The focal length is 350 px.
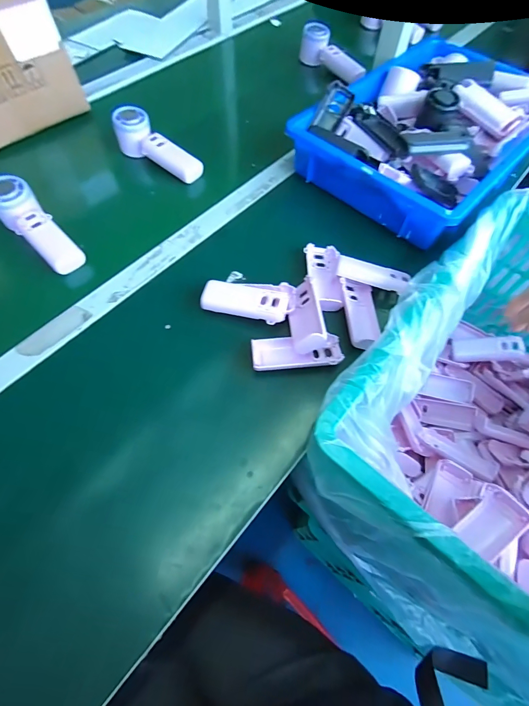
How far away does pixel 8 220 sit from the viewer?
1.558 ft

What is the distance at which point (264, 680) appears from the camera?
405 mm

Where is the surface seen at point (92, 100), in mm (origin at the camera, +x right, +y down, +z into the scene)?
(-324, -475, 650)

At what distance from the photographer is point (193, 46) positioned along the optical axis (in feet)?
2.627

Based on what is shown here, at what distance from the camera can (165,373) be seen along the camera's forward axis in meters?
0.894

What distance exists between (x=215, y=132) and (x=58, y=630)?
1224mm

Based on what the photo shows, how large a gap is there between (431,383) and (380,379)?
0.332 m

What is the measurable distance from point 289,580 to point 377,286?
87.7cm

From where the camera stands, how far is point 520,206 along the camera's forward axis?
0.465m

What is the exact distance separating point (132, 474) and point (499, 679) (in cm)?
78.4

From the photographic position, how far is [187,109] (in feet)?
2.706

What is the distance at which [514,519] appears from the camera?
36.6cm

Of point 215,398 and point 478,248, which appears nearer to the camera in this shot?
point 478,248

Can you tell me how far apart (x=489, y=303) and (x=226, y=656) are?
0.655m

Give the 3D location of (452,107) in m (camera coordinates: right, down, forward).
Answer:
(0.294, -0.383, 0.540)

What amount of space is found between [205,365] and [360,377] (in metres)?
0.640

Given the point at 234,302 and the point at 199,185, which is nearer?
the point at 234,302

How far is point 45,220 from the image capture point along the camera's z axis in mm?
480

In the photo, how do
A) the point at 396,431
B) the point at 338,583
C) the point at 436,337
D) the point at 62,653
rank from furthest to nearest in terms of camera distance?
the point at 338,583
the point at 62,653
the point at 396,431
the point at 436,337

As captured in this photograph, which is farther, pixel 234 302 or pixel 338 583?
pixel 338 583

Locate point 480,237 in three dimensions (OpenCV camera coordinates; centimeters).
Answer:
(27.2, -14.6, 43.5)

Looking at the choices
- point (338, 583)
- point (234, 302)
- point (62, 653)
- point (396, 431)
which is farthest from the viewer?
point (338, 583)

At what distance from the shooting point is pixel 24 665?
67.6 cm
